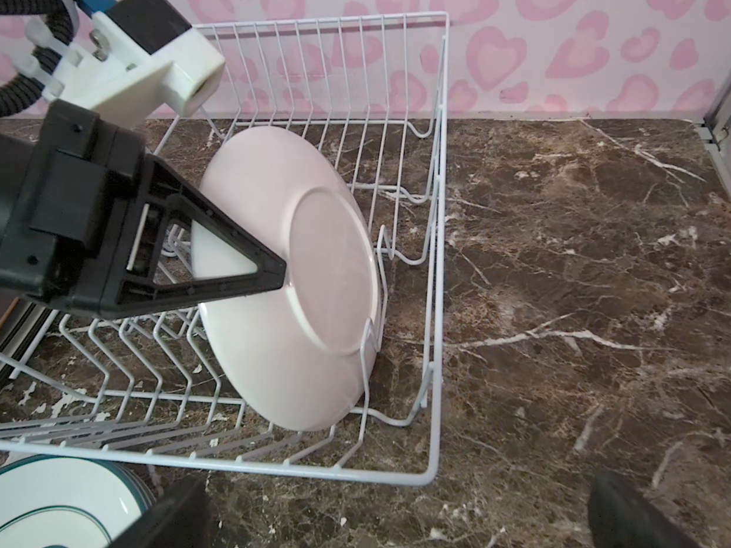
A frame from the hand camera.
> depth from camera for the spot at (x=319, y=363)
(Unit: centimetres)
The spot at (x=319, y=363) sits about 25.5 centimetres away.
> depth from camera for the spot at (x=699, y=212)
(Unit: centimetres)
The spot at (x=699, y=212) sits about 38.1 centimetres away.
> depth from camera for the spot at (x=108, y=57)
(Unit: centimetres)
The spot at (x=108, y=57) sits about 18.8 centimetres away.
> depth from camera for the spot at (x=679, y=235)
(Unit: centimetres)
The spot at (x=679, y=235) sits about 36.9 centimetres away.
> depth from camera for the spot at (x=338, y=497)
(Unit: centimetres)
The spot at (x=338, y=497) sits about 29.5 centimetres away.
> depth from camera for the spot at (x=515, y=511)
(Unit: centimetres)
The spot at (x=515, y=511) sits about 27.2 centimetres away.
